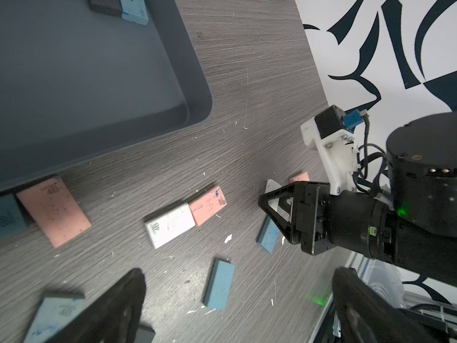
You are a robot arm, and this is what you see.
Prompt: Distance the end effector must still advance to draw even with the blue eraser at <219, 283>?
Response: about 8.0 cm

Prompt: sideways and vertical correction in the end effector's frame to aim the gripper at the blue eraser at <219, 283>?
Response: 1.7 cm to the left, then 11.9 cm down

